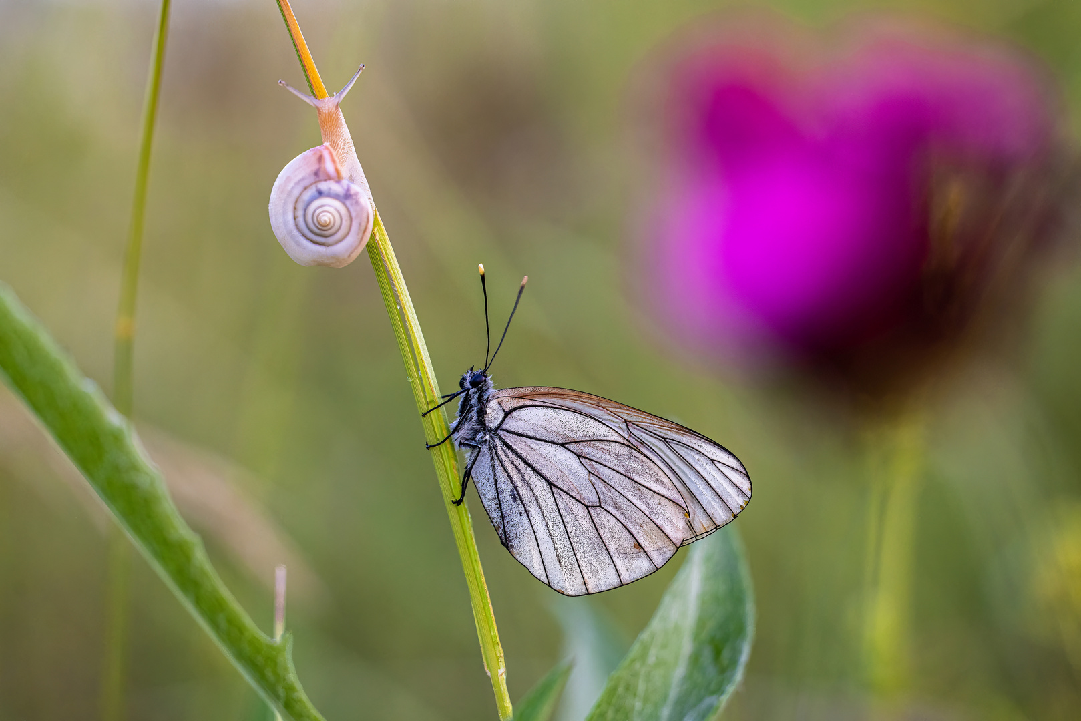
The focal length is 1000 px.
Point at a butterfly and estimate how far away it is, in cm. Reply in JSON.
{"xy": [586, 479], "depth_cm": 13.6}
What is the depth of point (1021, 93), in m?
0.157
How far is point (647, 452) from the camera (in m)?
0.141
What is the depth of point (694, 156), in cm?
16.8
